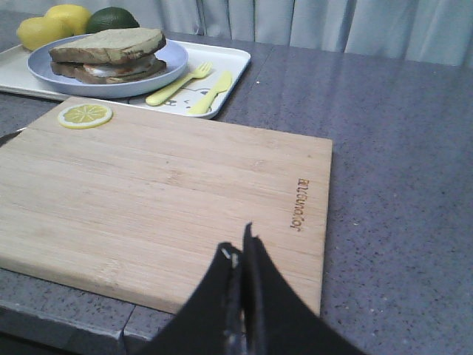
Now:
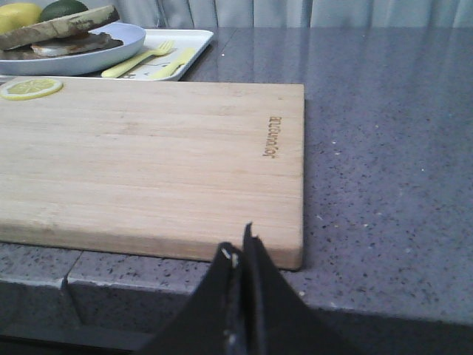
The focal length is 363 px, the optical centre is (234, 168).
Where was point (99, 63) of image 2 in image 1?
[145, 89]
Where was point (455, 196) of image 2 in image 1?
[454, 287]
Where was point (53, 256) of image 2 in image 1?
[112, 307]
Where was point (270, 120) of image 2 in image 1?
[299, 184]
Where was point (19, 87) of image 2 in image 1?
[74, 113]
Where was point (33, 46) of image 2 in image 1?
[85, 66]
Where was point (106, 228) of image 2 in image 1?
[157, 292]
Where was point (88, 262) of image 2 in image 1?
[140, 317]
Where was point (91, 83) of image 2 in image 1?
[138, 115]
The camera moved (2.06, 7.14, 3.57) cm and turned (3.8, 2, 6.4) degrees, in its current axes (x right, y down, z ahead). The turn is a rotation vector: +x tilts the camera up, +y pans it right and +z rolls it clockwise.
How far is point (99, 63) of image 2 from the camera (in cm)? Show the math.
Same point in image 1: (145, 89)
Lens distortion: small
Corrected for the turn = (145, 89) rotated by (-3.8, -2, -6.4) degrees = (126, 124)
Disparity in y = 124 - 63 = 61 px
Pixels from centre = 124 - 168 = -44 px
Depth = (focal length * move down - pixels from centre * move ahead) / disparity = (363 * 7.14 - (-44) * 3.57) / 61 = (2591.82 - (-157.08)) / 61 = 2748.9 / 61 = 45.1 cm
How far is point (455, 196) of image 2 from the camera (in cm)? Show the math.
Same point in image 1: (454, 287)
Lens distortion: small
Corrected for the turn = (454, 287) rotated by (-3.8, -2, -6.4) degrees = (455, 287)
Disparity in y = 287 - 196 = 91 px
Pixels from centre = 287 - 168 = 119 px
Depth = (focal length * move down - pixels from centre * move ahead) / disparity = (363 * 7.14 - 119 * 3.57) / 91 = (2591.82 - 424.83) / 91 = 2166.99 / 91 = 23.8 cm
